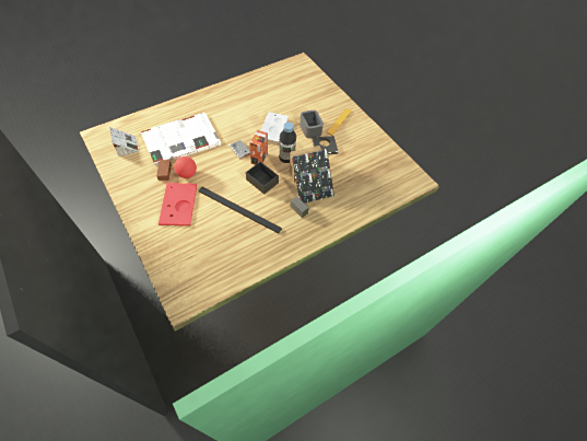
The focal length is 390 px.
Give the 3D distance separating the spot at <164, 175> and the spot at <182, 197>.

9.6 cm.

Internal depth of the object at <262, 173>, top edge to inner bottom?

3.5 cm.

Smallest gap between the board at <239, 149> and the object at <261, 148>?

1.6 cm.

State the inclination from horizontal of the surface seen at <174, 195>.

1°.

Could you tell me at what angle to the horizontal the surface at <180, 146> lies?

0°.

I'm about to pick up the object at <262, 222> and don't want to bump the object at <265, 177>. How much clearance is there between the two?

7.9 cm.

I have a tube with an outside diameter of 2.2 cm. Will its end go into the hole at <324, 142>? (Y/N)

Y.

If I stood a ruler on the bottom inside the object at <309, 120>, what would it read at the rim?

3.7 cm.

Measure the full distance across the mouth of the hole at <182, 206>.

4.6 cm.

